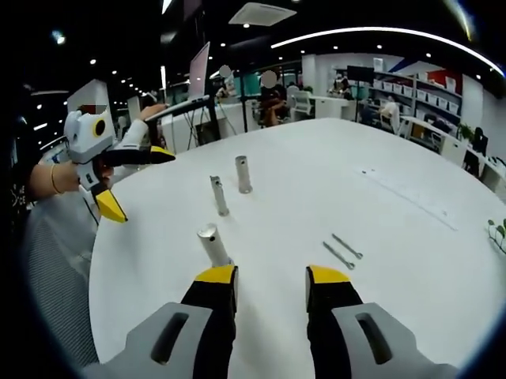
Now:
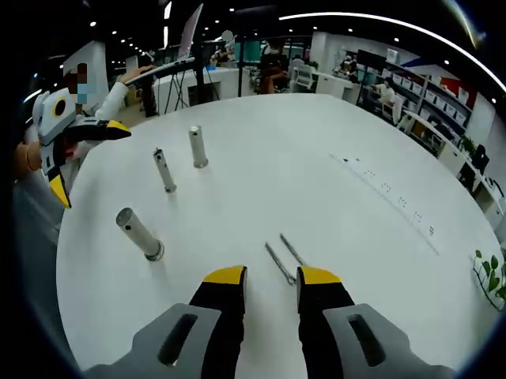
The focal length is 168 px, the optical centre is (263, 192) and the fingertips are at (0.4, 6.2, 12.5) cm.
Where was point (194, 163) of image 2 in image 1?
[239, 189]
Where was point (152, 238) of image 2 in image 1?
[225, 253]
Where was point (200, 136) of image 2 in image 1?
[246, 164]
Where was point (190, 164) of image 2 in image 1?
[236, 191]
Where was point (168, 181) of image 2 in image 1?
[222, 205]
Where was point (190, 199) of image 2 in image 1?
[247, 218]
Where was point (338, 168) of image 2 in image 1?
[361, 179]
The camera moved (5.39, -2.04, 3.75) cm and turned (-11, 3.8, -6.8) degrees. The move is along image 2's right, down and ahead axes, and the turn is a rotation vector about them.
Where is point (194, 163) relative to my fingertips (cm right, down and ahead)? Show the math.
In image 1: (239, 189)
Lens distortion: too large to triangulate
Depth by eye ≈ 24.8 cm
Right of the camera ≈ -11.1 cm
Down from the camera ≈ -4.7 cm
Offset = (right, down, depth) - fingertips = (-11.1, -4.7, 24.8) - (0.4, 6.2, 12.5) = (-11.5, -10.9, 12.3) cm
Would the fingertips close on that exact spot? no
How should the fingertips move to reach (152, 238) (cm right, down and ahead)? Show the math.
In image 1: (225, 253)
Lens distortion: too large to triangulate
Depth by eye ≈ 13.9 cm
Right of the camera ≈ -11.4 cm
Down from the camera ≈ 4.7 cm
Offset = (right, down, depth) - fingertips = (-11.4, 4.7, 13.9) - (0.4, 6.2, 12.5) = (-11.8, -1.5, 1.4) cm
Would the fingertips close on that exact spot? no
